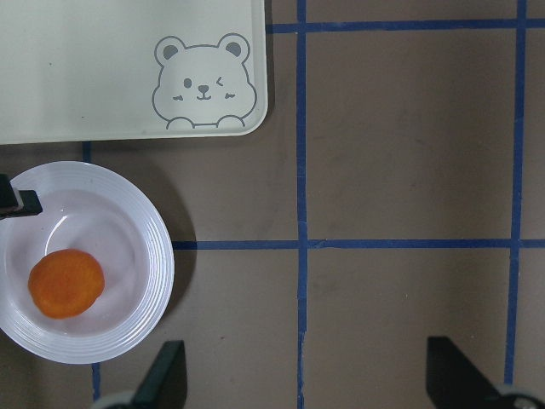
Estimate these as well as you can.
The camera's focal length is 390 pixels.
Input: For the log: distance between the surface at <457, 83> and the surface at <404, 145>? Give it in inches. No need to be exact.
Output: 3
Input: Please estimate how far the surface at <256, 216> lies from the surface at <481, 253>. Give it in inches. No need to be exact.
Output: 10
Input: How far does the camera sit from the surface at <238, 389>? Give it in inches. No need to be exact.
Output: 18
Input: What distance is the surface at <106, 294> from the camera at? Give it in inches. No need to be exact.
Output: 18
